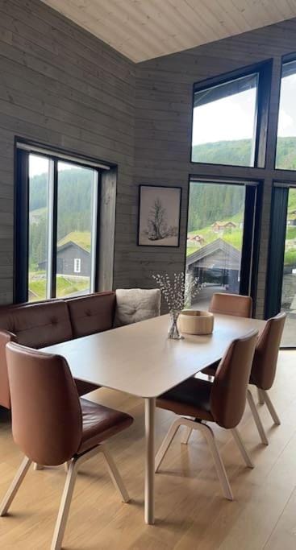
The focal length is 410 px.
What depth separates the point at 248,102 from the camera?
16.4 ft

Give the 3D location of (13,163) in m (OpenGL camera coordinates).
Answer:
(-1.09, 0.91, -3.31)

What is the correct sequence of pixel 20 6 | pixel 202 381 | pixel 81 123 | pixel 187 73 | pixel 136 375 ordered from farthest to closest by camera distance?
pixel 187 73 > pixel 81 123 > pixel 20 6 > pixel 202 381 > pixel 136 375

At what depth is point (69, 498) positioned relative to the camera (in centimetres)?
185

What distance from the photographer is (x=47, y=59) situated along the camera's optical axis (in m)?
3.51

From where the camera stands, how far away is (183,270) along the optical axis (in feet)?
16.3

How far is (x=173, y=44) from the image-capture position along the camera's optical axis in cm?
410

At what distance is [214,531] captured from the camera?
197 cm

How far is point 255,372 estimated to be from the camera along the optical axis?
9.11 feet

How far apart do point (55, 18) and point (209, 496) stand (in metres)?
3.83

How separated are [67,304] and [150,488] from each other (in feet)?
6.41

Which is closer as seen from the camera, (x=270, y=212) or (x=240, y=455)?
(x=240, y=455)

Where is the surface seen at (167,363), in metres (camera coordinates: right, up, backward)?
(0.10, -0.48, -2.22)

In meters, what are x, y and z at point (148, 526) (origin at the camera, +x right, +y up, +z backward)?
(0.00, -1.22, -1.99)

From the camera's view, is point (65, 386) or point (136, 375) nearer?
point (65, 386)

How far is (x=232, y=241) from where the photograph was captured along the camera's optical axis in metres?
5.14

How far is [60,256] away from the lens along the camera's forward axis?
4129 mm

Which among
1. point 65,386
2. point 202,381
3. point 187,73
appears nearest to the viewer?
point 65,386

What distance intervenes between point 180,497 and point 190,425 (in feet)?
1.22

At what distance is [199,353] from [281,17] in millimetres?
3940

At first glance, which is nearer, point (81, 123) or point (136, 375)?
point (136, 375)

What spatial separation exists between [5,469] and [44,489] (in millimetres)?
318

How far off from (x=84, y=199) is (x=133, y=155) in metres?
0.79
